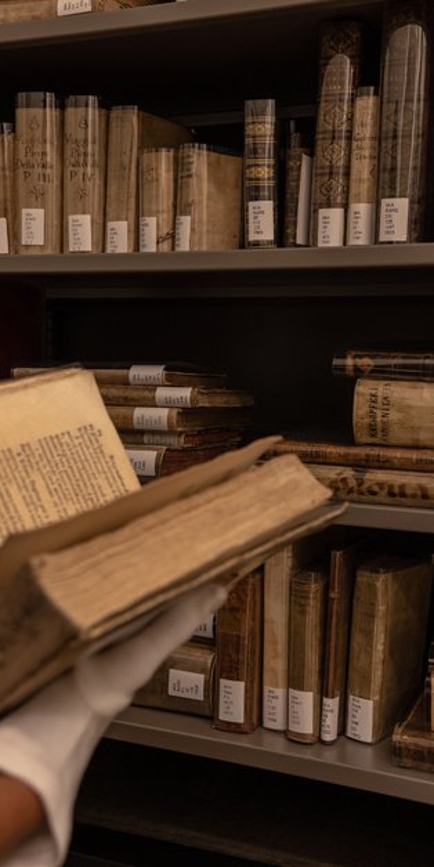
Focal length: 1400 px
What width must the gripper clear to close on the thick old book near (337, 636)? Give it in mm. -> 26
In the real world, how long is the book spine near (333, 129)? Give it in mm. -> 240
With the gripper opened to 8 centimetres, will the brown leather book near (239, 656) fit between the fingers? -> Yes.
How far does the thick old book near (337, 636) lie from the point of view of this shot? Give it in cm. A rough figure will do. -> 155
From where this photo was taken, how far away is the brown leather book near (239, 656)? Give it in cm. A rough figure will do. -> 158
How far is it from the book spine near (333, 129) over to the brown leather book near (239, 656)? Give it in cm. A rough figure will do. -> 59
